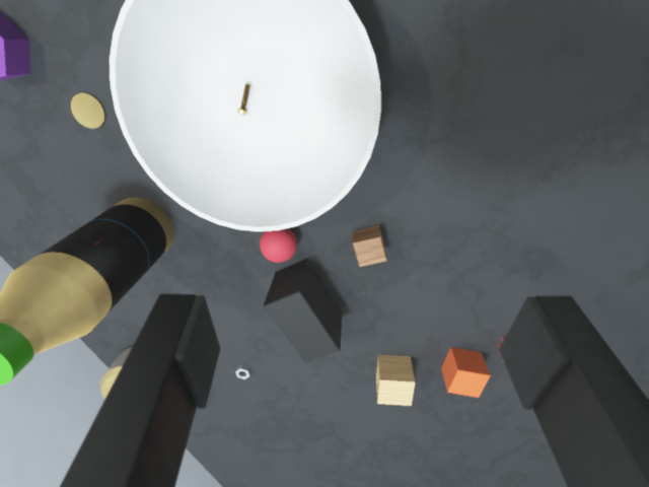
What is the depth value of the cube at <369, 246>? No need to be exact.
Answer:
about 0.27 m
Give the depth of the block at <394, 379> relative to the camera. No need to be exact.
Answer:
about 0.33 m
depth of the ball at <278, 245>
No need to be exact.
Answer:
about 0.27 m
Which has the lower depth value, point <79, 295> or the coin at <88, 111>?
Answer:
point <79, 295>
